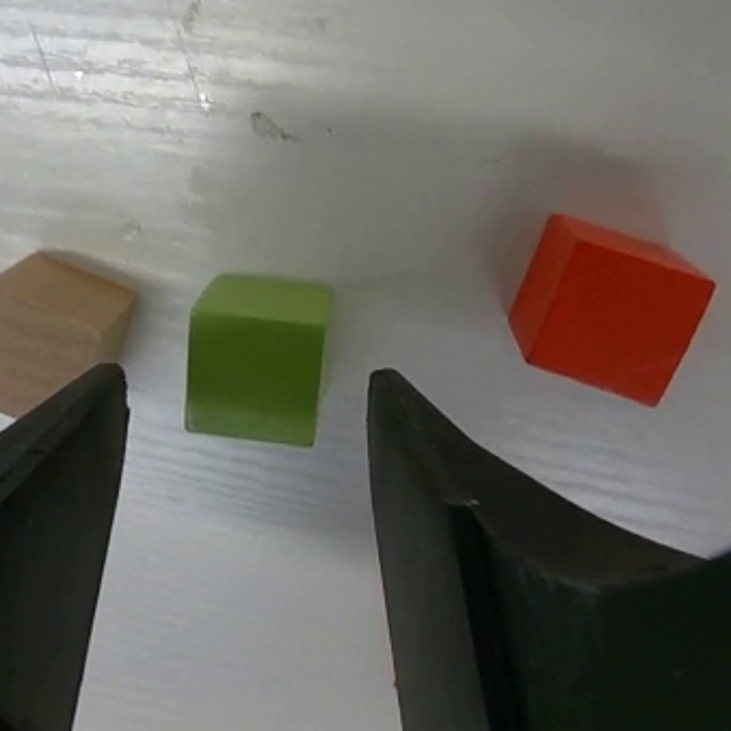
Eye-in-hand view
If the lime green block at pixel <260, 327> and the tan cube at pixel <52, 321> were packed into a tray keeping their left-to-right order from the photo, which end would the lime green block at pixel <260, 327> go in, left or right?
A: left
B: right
B
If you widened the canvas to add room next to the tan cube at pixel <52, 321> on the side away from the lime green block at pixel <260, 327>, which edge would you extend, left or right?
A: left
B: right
A
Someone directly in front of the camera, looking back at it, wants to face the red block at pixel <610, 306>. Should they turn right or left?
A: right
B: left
B
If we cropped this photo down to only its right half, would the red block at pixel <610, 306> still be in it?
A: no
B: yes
B
